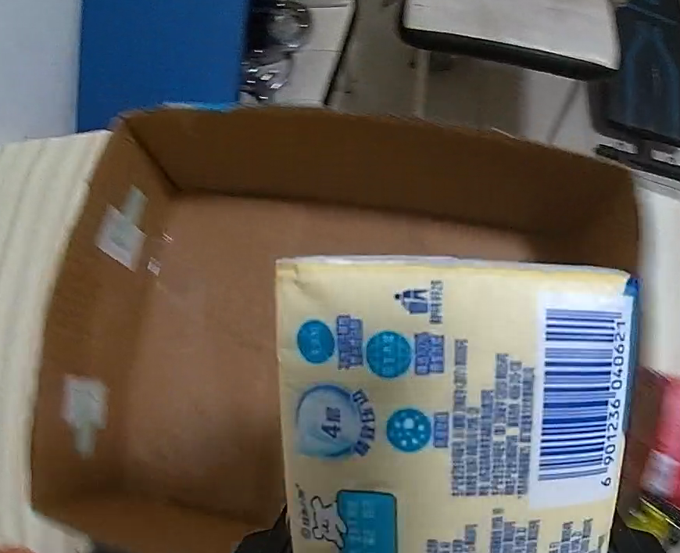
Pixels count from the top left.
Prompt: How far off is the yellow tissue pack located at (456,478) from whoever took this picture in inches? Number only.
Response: 3

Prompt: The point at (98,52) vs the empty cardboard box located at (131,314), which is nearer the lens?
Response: empty cardboard box located at (131,314)

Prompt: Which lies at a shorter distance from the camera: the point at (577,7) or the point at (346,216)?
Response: point at (346,216)

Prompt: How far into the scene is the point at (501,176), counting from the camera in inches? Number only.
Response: 12

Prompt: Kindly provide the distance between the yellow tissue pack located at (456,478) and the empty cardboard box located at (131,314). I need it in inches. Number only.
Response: 13

